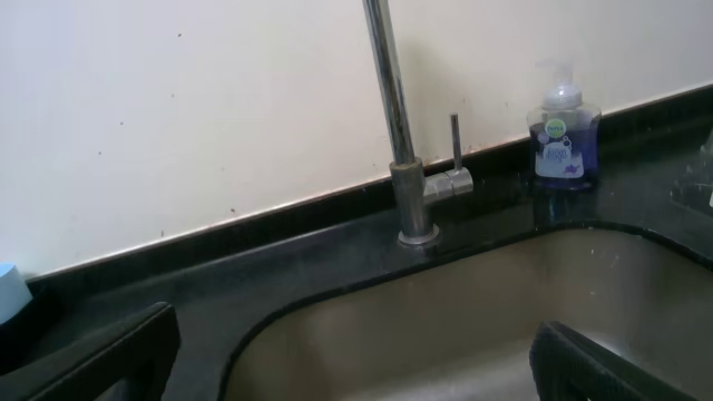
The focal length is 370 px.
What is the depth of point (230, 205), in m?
0.508
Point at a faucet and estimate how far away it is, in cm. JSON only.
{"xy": [419, 189], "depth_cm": 42.0}
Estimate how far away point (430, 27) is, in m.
0.485
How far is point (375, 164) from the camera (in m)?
0.525
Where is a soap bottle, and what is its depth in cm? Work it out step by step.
Location: (563, 121)
Opposite edges: (560, 188), (566, 63)
Apparent size = √((566 − 560)² + (188 − 63)²) = 125 px
True size ≈ 16.2 cm
Depth = focal length × true size ÷ apparent size = 370 × 16.2 ÷ 125 = 48.0 cm
